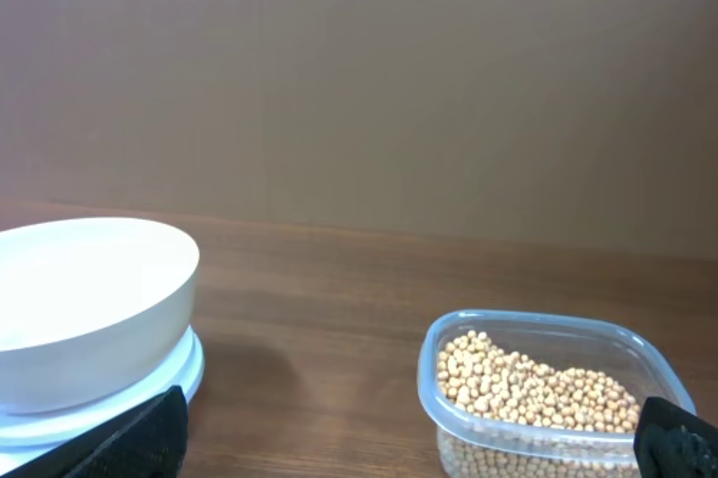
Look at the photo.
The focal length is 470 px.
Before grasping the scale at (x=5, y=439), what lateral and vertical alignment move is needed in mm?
229 left, 134 down
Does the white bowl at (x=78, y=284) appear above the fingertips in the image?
Yes.
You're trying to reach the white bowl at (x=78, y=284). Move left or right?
left
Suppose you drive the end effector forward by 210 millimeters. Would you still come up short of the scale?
No.
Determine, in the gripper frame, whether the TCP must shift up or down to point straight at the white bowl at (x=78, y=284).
down
